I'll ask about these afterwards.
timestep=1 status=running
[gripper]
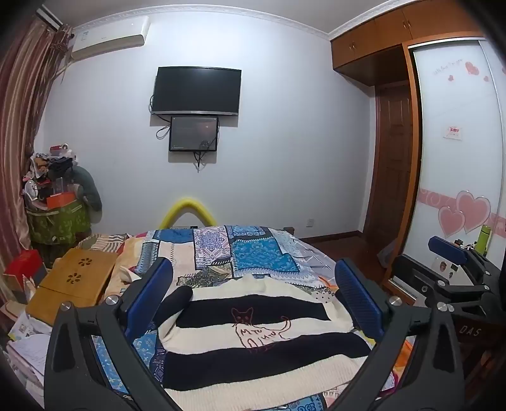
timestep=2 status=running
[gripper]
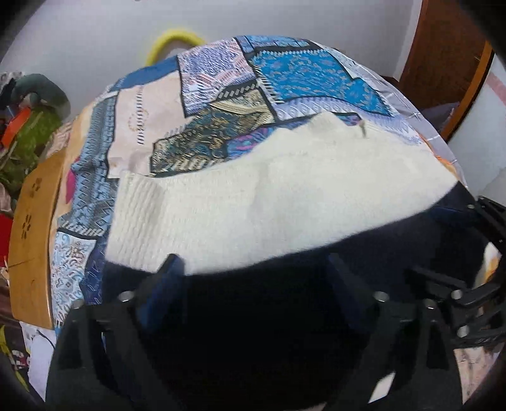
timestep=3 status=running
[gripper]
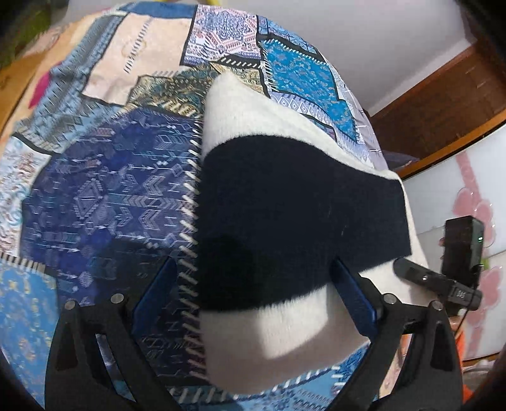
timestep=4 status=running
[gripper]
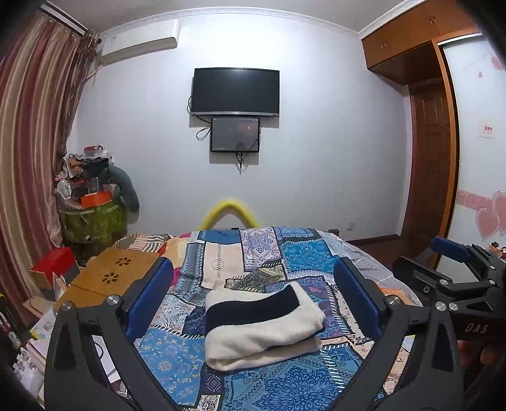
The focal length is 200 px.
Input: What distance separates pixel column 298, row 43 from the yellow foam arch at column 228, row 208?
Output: roughly 1.78 m
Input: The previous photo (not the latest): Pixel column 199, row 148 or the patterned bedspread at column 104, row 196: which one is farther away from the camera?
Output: pixel column 199, row 148
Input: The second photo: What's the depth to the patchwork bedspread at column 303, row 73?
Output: roughly 0.36 m
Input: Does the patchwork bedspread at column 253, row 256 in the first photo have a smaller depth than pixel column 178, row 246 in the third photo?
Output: no
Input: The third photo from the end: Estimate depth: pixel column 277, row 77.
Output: roughly 0.32 m
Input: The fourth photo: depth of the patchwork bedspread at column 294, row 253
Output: roughly 0.82 m
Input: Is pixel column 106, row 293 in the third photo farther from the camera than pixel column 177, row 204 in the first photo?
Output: no
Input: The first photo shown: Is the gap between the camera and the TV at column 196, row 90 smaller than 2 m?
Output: yes
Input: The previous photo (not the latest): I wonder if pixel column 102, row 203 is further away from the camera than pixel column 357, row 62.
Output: no
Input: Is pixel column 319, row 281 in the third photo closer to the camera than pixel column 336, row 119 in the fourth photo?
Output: yes
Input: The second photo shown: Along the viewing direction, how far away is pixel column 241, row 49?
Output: roughly 0.39 m
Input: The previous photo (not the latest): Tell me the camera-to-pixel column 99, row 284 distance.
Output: roughly 0.10 m
